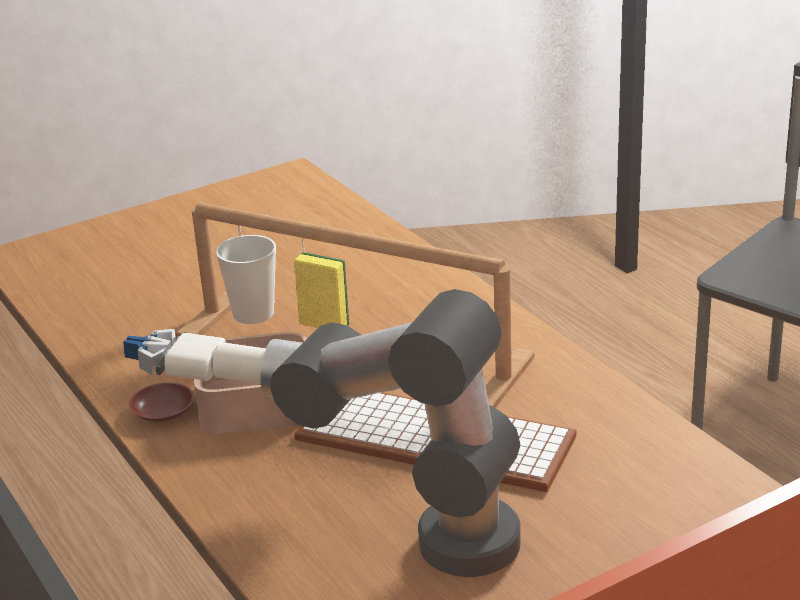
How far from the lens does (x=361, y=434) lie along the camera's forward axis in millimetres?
1915

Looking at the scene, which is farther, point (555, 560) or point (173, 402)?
point (173, 402)

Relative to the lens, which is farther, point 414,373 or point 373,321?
point 373,321

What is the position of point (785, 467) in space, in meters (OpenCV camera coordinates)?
(0.902, 0.392, 3.333)

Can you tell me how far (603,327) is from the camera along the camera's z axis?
3.920 m

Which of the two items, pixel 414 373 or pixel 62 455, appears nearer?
pixel 414 373

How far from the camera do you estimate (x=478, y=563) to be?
5.467 feet

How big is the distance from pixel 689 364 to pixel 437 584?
7.189 ft

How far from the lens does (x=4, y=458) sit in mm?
3520

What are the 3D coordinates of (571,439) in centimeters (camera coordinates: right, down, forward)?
(22.8, 18.5, 189.0)

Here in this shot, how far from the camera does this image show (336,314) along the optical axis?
208.9cm

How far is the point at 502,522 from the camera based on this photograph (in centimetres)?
171.1

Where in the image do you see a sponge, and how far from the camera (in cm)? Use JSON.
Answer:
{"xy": [321, 290], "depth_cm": 208.0}

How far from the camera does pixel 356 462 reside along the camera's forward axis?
6.200 feet

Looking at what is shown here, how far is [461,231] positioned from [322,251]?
81.75 inches

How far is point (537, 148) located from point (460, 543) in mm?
2838

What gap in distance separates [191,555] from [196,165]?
60.62 inches

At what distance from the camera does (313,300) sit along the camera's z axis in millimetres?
2096
